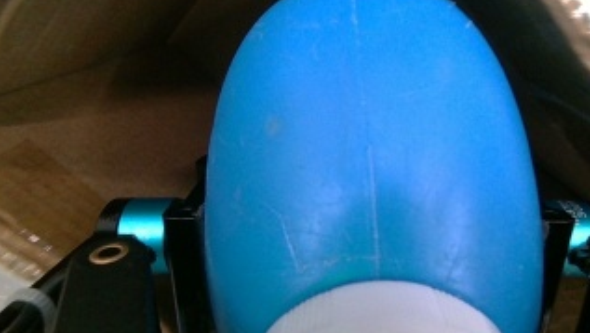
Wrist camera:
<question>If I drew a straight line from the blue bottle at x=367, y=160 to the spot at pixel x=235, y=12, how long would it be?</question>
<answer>0.163 metres</answer>
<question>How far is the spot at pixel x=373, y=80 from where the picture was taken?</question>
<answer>0.076 metres</answer>
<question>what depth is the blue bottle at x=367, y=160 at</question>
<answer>0.073 metres</answer>
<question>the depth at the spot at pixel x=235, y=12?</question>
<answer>0.209 metres</answer>
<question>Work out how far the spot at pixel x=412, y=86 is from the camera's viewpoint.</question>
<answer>0.075 metres</answer>
